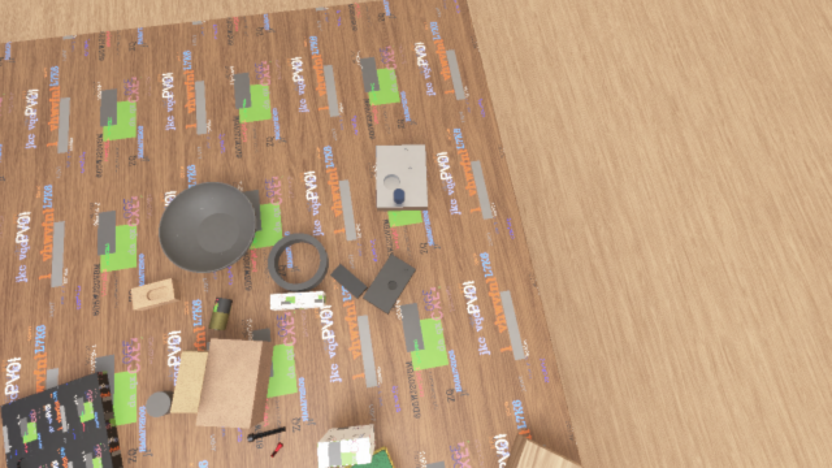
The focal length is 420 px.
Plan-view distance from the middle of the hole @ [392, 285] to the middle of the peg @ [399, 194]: 15.3 centimeters
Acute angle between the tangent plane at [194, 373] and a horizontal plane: 22 deg
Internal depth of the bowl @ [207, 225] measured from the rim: 4.1 centimeters
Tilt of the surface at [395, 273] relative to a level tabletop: 1 deg
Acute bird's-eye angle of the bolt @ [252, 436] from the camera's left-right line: 14 deg
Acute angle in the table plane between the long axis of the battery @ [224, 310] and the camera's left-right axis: 82 deg
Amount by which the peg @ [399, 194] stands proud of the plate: 2.3 centimeters
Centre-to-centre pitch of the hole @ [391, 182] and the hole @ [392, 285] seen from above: 18.4 centimeters
